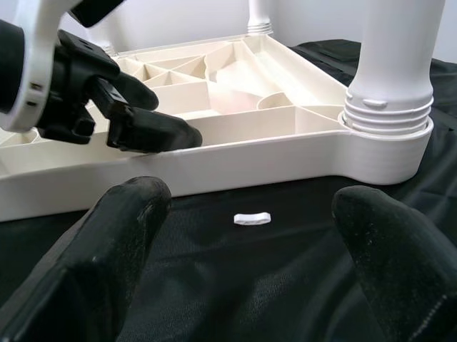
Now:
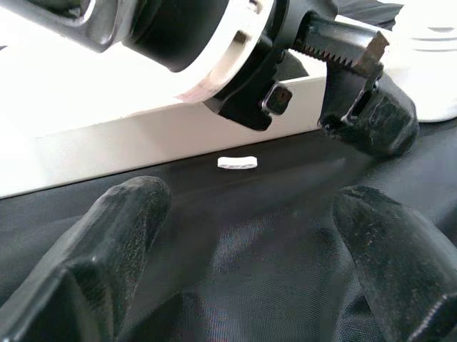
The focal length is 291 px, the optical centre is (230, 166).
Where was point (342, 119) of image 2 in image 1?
moved
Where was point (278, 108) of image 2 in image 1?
moved
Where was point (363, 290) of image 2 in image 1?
on the gripper
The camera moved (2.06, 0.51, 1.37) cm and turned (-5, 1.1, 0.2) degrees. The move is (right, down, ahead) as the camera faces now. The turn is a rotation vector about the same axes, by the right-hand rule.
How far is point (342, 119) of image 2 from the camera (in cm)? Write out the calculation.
In image 1: it moved, so can't triangulate
Estimated depth ~ 11.6 cm
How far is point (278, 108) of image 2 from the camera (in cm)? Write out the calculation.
In image 1: it moved, so can't triangulate
Estimated depth ~ 11.9 cm
